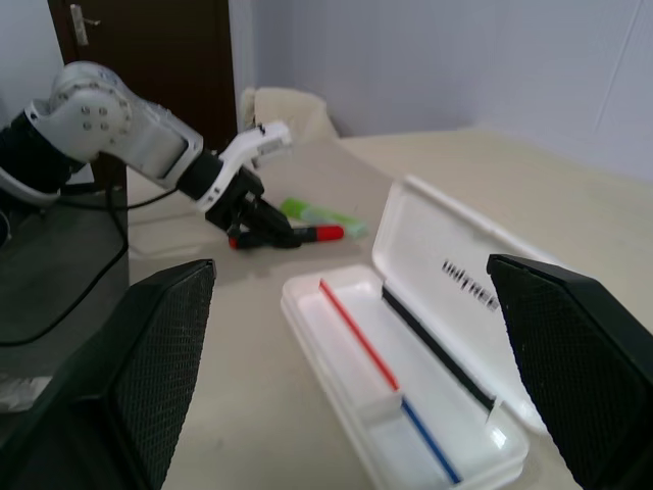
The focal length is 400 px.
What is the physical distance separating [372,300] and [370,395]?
99mm

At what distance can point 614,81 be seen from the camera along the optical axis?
66.9 cm

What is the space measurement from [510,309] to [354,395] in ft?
0.612

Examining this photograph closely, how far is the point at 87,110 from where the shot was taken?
29.6cm

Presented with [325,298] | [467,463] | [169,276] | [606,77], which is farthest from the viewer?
[606,77]

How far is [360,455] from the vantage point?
0.224m

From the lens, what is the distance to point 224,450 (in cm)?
22.4

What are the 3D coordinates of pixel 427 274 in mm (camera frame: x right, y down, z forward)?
(79, 24, 306)

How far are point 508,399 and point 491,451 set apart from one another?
0.107 ft

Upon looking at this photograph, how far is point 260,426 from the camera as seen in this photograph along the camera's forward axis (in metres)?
0.238

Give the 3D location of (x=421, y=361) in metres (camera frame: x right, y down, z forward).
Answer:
(0.069, 0.083, 0.282)

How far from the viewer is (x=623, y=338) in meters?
0.061

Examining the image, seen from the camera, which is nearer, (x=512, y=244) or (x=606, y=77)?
(x=512, y=244)

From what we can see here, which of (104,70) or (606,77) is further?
(606,77)

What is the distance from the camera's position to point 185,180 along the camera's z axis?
361 millimetres

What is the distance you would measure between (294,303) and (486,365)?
0.149 meters

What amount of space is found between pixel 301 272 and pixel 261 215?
6.8cm

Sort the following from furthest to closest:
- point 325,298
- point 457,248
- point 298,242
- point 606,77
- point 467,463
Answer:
point 606,77
point 298,242
point 325,298
point 457,248
point 467,463

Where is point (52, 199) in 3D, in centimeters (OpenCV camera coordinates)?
(-22.7, -3.6, 33.2)

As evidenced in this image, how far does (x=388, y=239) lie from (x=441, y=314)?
0.085 m

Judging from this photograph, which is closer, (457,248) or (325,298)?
(457,248)

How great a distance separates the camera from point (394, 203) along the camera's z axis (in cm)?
34.0

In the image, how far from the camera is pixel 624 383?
0.058 m
